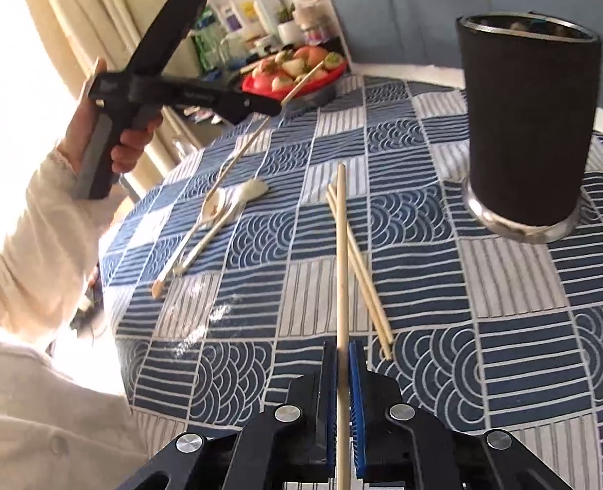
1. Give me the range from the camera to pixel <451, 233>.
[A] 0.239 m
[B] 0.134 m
A
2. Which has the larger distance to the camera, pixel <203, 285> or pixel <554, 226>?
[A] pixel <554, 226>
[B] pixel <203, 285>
B
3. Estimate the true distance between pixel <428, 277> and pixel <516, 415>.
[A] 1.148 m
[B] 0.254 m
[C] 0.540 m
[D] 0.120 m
D
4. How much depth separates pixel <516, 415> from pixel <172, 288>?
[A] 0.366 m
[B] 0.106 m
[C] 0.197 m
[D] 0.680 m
C
